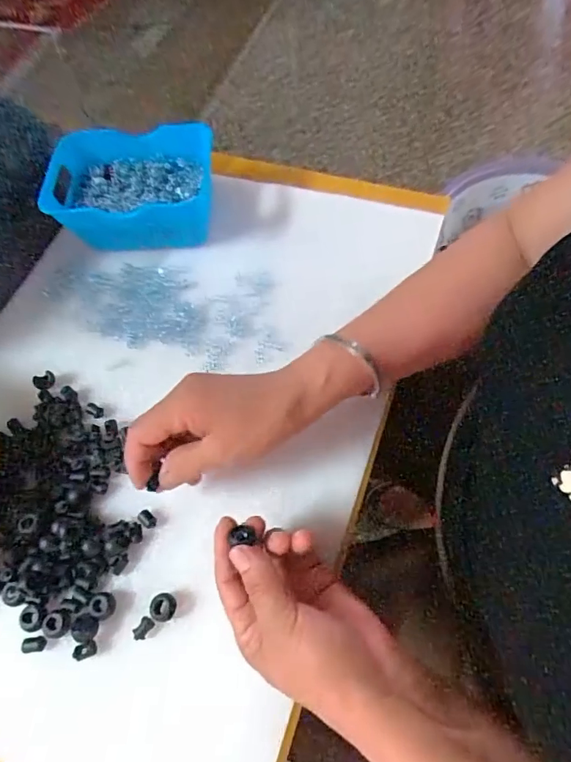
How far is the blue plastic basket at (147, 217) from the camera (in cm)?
45.9
